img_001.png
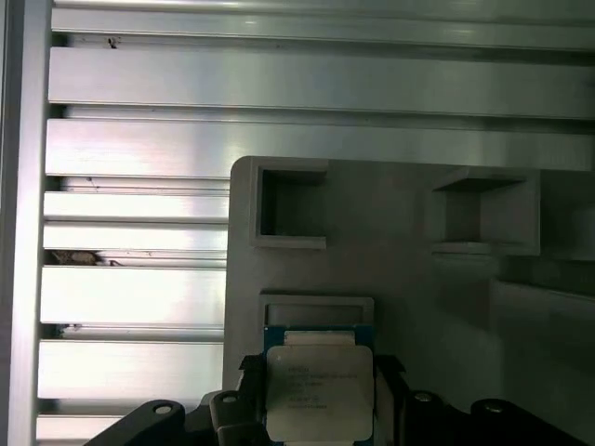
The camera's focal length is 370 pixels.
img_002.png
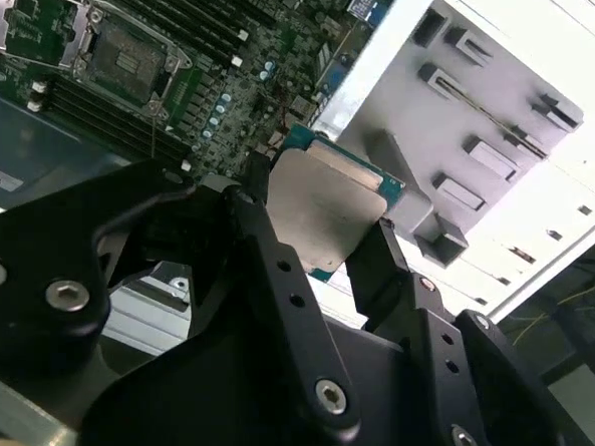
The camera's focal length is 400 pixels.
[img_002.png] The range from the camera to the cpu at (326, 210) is 141 millimeters.
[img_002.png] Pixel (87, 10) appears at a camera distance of 327 millimeters.
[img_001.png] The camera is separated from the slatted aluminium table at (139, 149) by 200 millimeters.
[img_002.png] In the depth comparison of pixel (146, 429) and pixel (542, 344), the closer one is pixel (146, 429).
